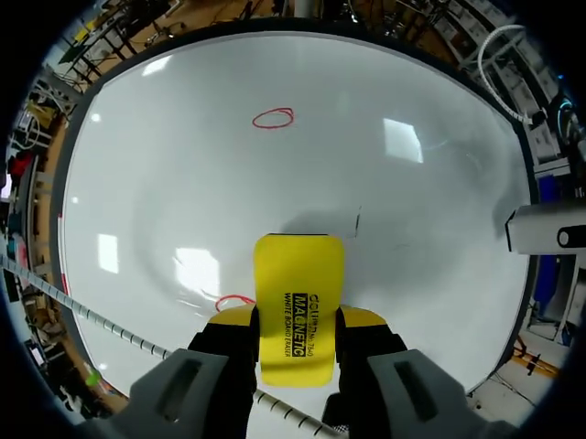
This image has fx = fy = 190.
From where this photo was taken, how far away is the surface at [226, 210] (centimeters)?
14.5
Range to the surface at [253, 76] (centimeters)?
14.9
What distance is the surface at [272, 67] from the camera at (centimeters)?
15.0
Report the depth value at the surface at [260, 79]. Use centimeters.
14.9
